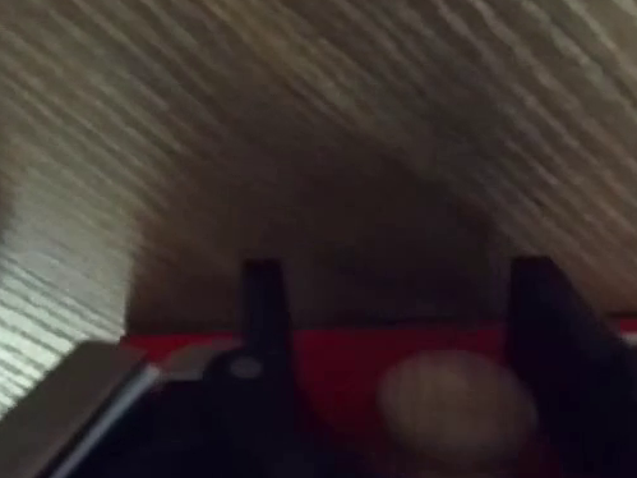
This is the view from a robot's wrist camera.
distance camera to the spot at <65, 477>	0.103 m
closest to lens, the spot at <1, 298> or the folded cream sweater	no folded cream sweater visible
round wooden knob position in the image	<457, 407>
